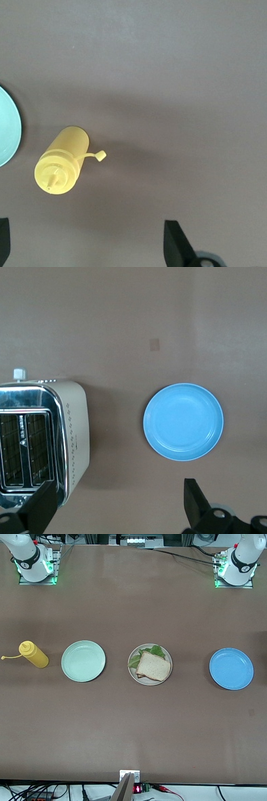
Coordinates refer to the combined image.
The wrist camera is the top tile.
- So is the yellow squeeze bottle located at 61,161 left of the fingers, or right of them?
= left
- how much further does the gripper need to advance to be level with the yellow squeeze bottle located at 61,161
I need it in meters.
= 0.209
